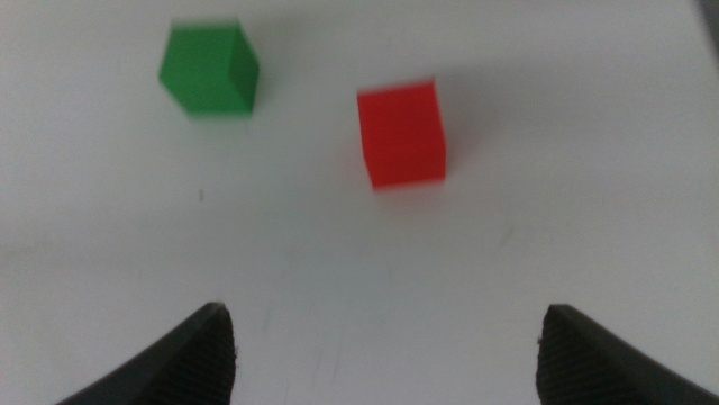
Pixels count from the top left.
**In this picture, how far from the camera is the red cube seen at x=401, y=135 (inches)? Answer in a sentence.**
The red cube seen at x=401, y=135 lies at roughly 11.7 inches from the camera.

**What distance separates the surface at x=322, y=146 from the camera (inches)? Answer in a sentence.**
From the lens, the surface at x=322, y=146 is about 14.3 inches away.

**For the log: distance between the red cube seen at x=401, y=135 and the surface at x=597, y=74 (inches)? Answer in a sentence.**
Between the red cube seen at x=401, y=135 and the surface at x=597, y=74, the distance is 6.3 inches.

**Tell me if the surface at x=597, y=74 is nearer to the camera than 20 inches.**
Yes.

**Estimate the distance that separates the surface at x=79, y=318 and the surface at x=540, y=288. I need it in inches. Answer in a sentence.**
The surface at x=540, y=288 lies at a distance from the surface at x=79, y=318 of about 11.7 inches.

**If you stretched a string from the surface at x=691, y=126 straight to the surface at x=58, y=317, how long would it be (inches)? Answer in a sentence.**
Taking depth into account, the surface at x=691, y=126 and the surface at x=58, y=317 are 17.1 inches apart.

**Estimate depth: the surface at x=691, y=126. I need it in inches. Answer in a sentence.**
The distance between the lens and the surface at x=691, y=126 is 13.0 inches.

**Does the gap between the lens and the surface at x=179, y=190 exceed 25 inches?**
No.

